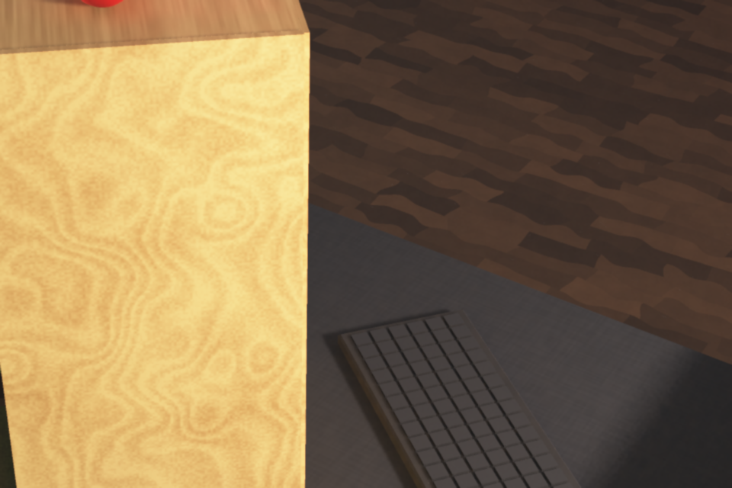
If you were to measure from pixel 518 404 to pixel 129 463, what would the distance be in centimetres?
43.3

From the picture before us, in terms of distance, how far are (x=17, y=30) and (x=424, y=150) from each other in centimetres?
264.8

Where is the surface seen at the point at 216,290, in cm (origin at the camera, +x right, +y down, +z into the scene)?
(-10.1, 3.1, 108.8)

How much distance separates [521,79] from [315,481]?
2588 mm

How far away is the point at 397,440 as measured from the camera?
4.671 feet

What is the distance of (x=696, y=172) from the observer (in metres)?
3.565

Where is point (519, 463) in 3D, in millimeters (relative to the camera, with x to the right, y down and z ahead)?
(133, 191, 1398)

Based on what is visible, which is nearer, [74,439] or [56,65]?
[56,65]

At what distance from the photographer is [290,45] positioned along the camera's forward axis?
99.0cm

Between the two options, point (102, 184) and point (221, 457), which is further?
point (221, 457)

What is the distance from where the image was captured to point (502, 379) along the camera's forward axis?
149.4 centimetres

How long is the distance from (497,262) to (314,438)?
185.9cm

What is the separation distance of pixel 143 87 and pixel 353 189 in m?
2.485

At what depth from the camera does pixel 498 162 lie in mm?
3574

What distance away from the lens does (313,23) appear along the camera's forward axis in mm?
4080

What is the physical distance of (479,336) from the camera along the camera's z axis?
1544 mm

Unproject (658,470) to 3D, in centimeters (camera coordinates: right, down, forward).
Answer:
(25.8, 20.0, 142.0)

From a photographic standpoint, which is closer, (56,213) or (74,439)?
(56,213)

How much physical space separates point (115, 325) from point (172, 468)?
14.1 centimetres

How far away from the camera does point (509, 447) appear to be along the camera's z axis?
1415 mm

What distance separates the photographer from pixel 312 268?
5.406 ft
